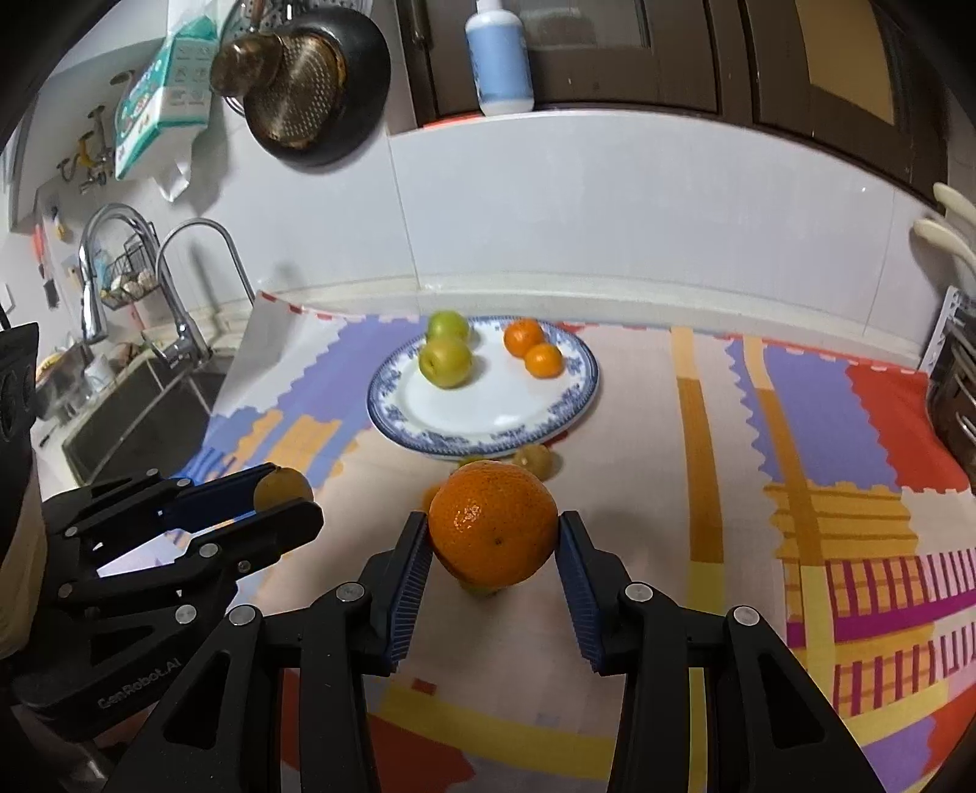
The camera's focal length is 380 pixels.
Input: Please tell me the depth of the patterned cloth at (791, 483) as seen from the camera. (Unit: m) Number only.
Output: 0.225
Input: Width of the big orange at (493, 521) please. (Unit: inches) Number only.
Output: 1.5
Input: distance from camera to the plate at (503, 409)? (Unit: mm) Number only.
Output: 327
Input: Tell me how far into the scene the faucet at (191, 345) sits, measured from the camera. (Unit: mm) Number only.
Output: 540
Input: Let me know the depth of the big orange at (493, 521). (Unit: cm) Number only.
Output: 10.2
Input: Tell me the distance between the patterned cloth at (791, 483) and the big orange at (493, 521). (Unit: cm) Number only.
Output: 26.6
